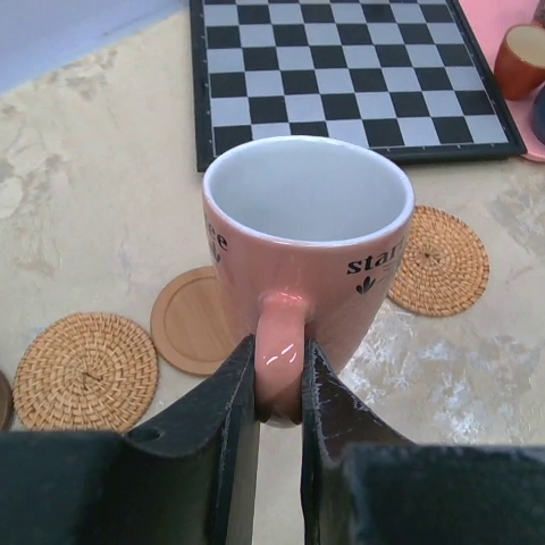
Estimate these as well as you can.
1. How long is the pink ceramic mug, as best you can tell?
about 86 mm
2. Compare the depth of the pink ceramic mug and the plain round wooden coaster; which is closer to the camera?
the pink ceramic mug
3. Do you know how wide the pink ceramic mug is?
about 59 mm
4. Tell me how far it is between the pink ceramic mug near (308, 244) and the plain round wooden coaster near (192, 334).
about 239 mm
